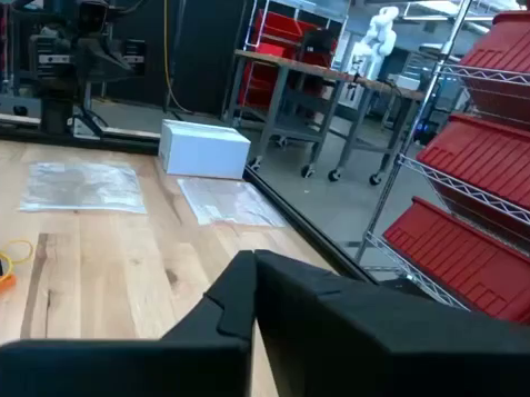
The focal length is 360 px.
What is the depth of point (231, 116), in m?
4.087
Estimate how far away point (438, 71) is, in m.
1.250
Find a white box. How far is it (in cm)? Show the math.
Pixel: (201, 149)
Opposite edges: (160, 145), (246, 157)
Size in pixels = sqrt((246 - 160)^2 + (157 - 145)^2) = 87 px
Real size ≈ 16.7 cm
Depth = focal length * real size / size in pixels = 360 * 16.7 / 87 = 69.1 cm
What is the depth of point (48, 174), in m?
0.554
